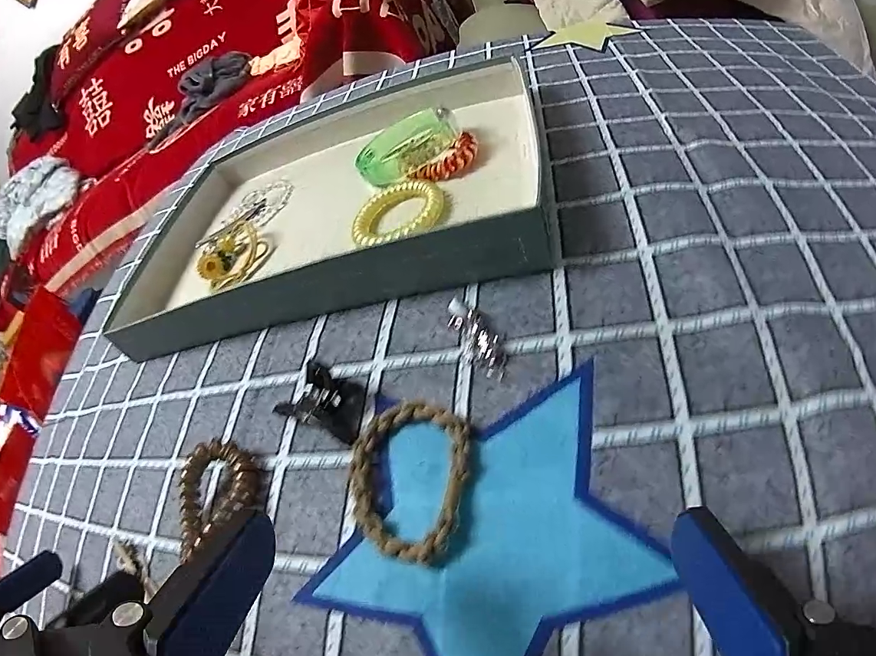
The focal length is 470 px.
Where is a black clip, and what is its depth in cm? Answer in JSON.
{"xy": [332, 403], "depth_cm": 18.2}
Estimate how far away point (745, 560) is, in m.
0.079
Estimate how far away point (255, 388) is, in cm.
21.8
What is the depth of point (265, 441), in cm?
19.7
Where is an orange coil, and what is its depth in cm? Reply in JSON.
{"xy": [460, 157], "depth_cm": 25.9}
